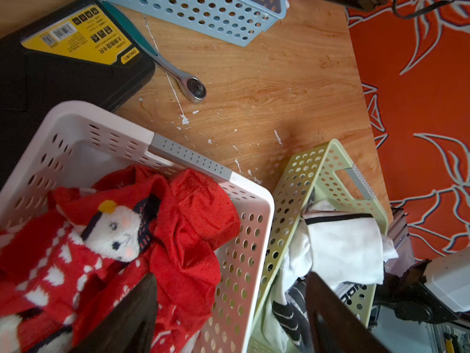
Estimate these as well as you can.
Robot, is the ratchet wrench under 30 cm from your finger tips? Reply YES or NO. YES
Sideways move to line up with the yellow label at <85, 37>, please. Answer in centimetres. Leave out the unit. Count right as positive. -14.2
From the fingertips, how far forward (along the gripper axis) is the teal handle, in centimetres? Leave out the unit. 21.1
how far forward must the claw go to be level with the black case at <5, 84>
Answer in centimetres. Leave out the unit. 11.3
How much approach distance remains between the fingertips and the yellow label at <85, 37>, in centimetres? Leave out the unit. 16.8
Lateral offset, tool tip to the teal handle, in centimetres? Leave out the unit. Positive means right. -12.1
